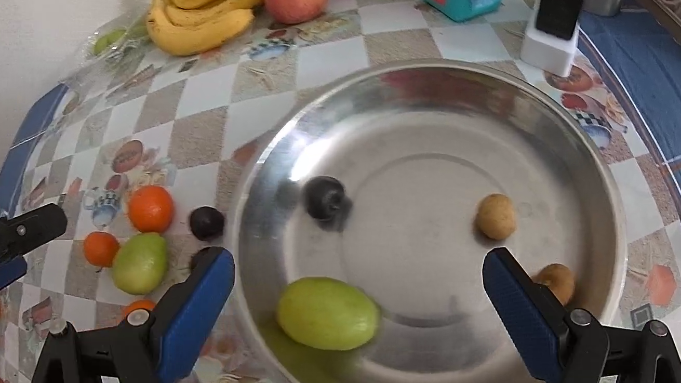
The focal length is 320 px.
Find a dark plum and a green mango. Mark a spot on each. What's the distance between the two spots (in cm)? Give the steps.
Dark plum: at (325, 197), depth: about 19.1 cm
Green mango: at (328, 314), depth: about 13.9 cm
Difference in the image plane: about 5.1 cm
Depth difference = 19.1 - 13.9 = 5.2 cm
Straight-line distance = sqrt(difference in the image plane^2 + depth difference^2) = sqrt(5.1^2 + 5.2^2) = 7.3 cm
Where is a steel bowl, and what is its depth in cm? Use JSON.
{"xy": [602, 179], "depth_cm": 15.0}
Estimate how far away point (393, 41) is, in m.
0.290
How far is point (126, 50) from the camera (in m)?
0.352
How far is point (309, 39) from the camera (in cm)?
31.4
